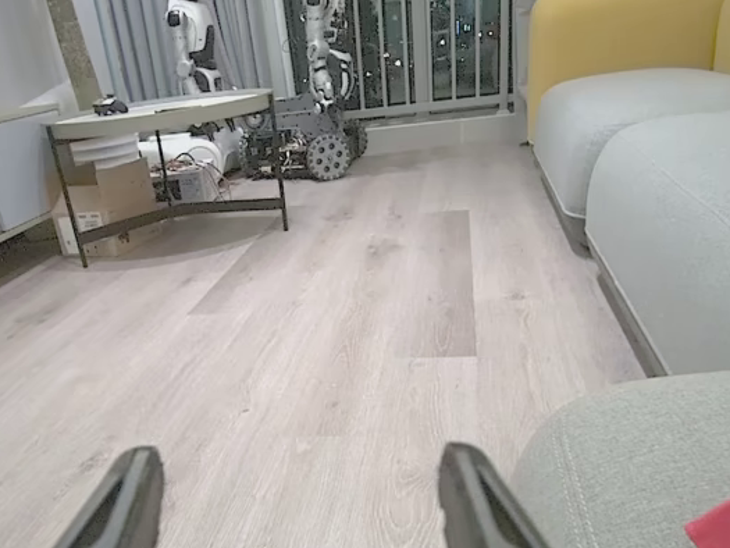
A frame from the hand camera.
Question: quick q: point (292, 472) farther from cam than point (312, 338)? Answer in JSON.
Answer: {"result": false}

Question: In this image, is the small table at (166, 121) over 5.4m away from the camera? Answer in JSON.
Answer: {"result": false}

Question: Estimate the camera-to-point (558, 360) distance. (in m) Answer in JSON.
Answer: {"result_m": 1.35}

